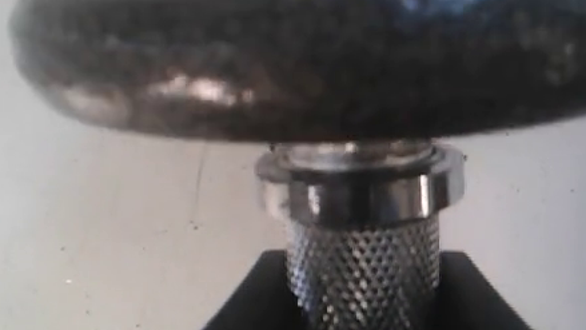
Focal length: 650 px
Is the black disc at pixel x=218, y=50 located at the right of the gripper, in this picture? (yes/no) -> no
